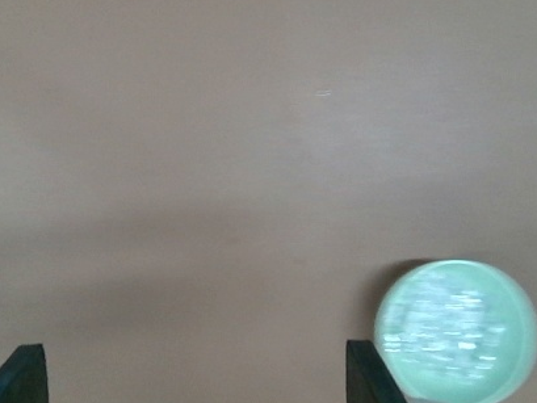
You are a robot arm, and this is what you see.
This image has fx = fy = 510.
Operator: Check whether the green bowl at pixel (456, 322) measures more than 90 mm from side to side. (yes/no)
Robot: Yes
